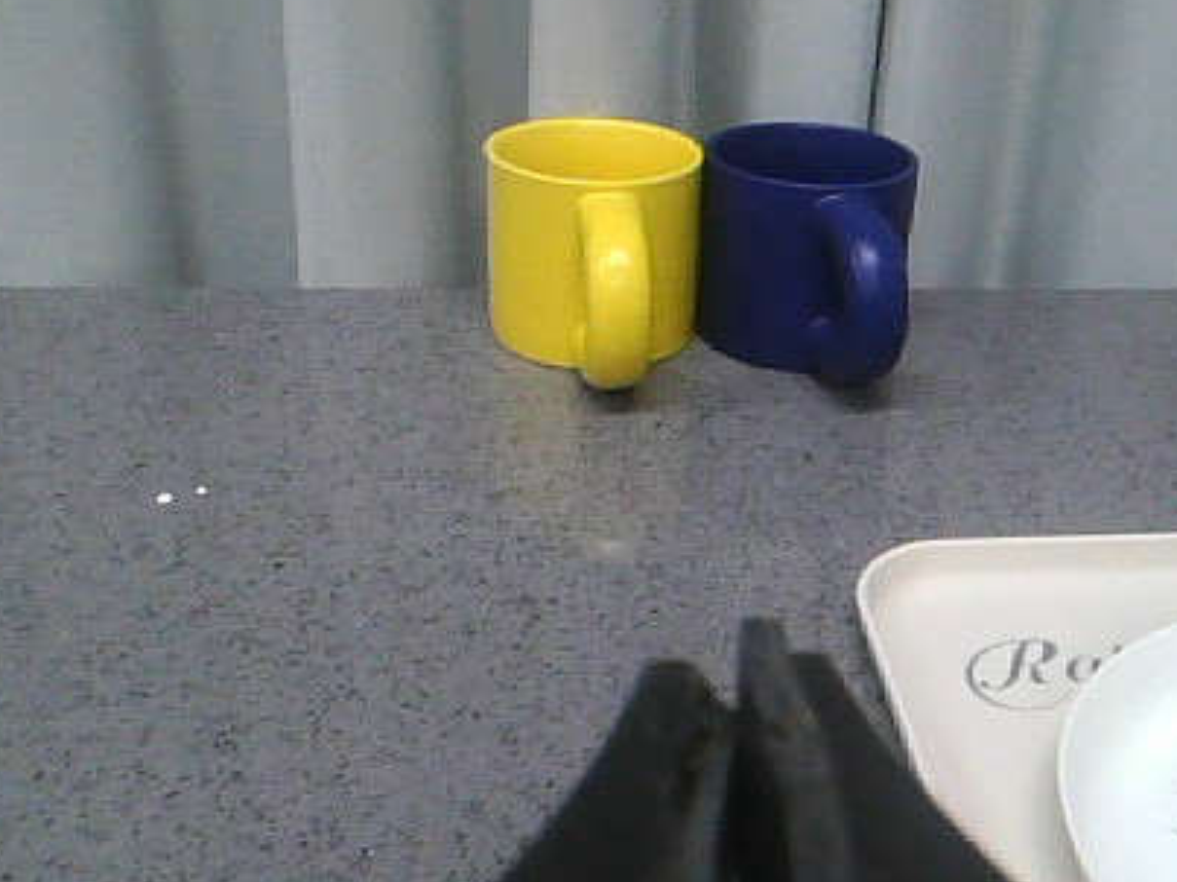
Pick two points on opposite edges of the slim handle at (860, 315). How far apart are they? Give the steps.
Actual span: about 7.1 cm
Edge pixels: (860, 200), (860, 384)
Apparent span = 384 - 200 = 184 px
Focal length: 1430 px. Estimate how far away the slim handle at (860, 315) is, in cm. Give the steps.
Depth = focal length * actual span / apparent span = 1430 * 7.1 / 184 = 55.2 cm
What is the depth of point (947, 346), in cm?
62.3
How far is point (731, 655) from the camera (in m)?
0.42
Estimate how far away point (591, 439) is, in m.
0.53
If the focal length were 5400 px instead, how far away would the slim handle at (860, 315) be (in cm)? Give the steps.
Depth = focal length * actual span / apparent span = 5400 * 7.1 / 184 = 208.4 cm
